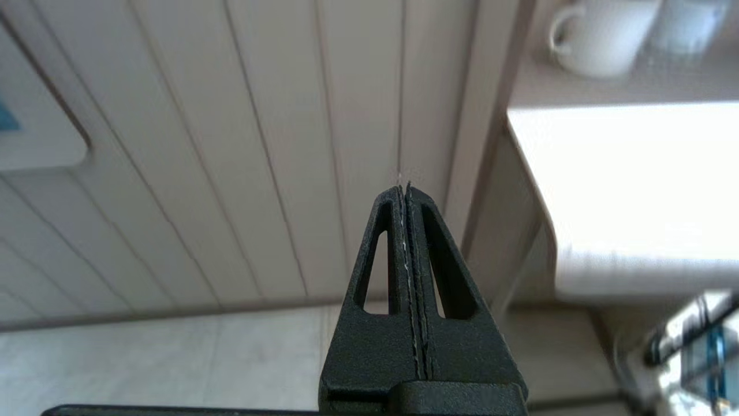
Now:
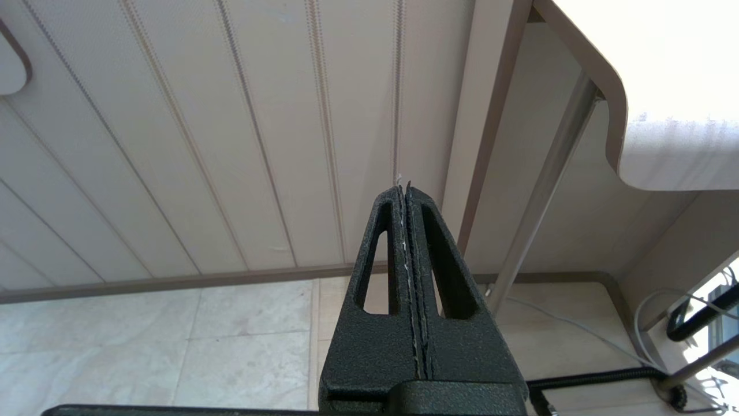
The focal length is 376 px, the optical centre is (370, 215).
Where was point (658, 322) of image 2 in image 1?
[635, 348]
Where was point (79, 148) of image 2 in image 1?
[121, 202]
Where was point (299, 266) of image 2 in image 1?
[309, 294]
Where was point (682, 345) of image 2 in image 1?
[656, 372]
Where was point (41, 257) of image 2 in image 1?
[77, 289]
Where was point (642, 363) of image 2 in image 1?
[619, 387]
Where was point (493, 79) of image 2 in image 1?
[477, 168]
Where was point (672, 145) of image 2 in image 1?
[591, 270]
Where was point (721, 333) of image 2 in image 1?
[691, 360]
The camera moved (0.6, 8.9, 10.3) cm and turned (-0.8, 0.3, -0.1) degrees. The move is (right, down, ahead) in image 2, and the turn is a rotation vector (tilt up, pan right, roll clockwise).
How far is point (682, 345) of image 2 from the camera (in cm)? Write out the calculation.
In image 1: (656, 372)
Lens distortion: small
Without the rotation = (656, 372) rotated by (0.8, -0.3, 0.1) degrees = (651, 366)
Disparity in x = 651 - 682 = -31 px
Pixels from centre = 651 - 370 = 281 px
Depth = (focal length * move right - pixels from centre * move ahead) / disparity = (376 * 0.6 - 281 * 10.3) / (-31) = (225.6 - 2894.3) / (-31) = -2668.7 / (-31) = 86.1 cm
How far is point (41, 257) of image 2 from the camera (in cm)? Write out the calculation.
In image 1: (77, 289)
Lens distortion: small
Without the rotation = (77, 289) rotated by (0.8, -0.3, 0.1) degrees = (74, 283)
Disparity in x = 74 - 41 = 33 px
Pixels from centre = 74 - 370 = -296 px
Depth = (focal length * move right - pixels from centre * move ahead) / disparity = (376 * 0.6 - (-296) * 10.3) / 33 = (225.6 - (-3048.8)) / 33 = 3274.4 / 33 = 99.2 cm
